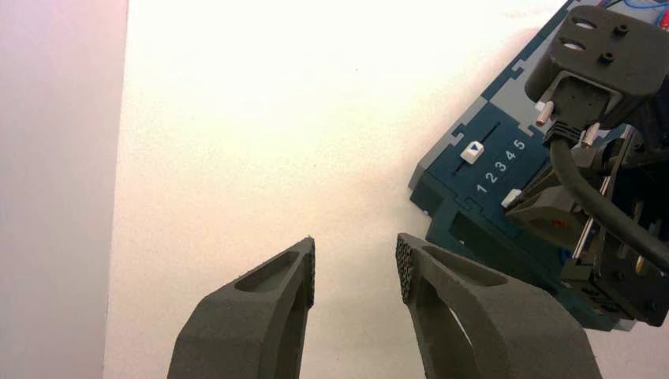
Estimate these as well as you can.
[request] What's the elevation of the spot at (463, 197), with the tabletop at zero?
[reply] approx. 8.9 cm
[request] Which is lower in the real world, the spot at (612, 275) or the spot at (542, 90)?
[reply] the spot at (612, 275)
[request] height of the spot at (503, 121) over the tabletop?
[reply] approx. 8.8 cm
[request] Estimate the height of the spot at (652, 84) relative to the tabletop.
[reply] approx. 27.5 cm
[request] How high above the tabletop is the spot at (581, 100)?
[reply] approx. 26.7 cm
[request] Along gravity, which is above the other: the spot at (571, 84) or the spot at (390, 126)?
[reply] the spot at (571, 84)
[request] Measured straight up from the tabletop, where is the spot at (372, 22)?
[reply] approx. 0.0 cm
